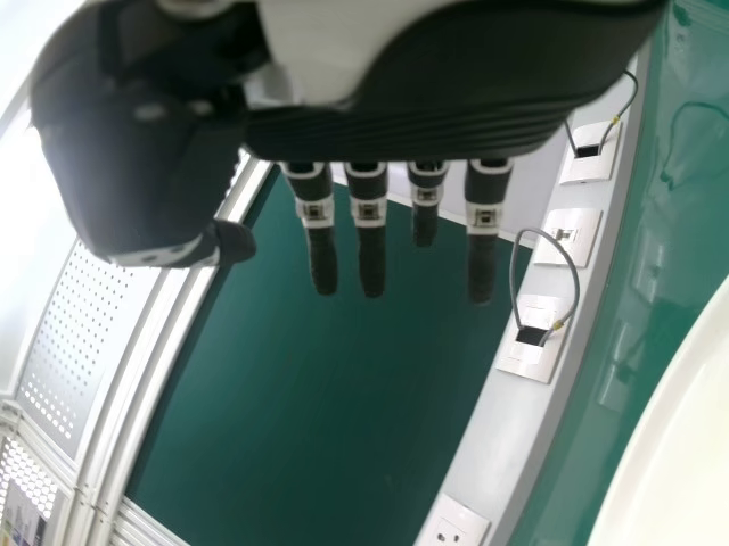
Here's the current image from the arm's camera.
Measured from the camera, the spot at pixel column 268, row 353 is 48.9 cm away.
Measured from the camera, the spot at pixel column 396, row 444 is 43.3 cm away.
Measured from the camera, the spot at pixel column 709, row 402 is 12.7 cm away.
Measured from the camera, the spot at pixel column 679, row 76 is 35.0 cm away.
Measured from the camera, the spot at pixel column 673, row 58 is 36.8 cm away.
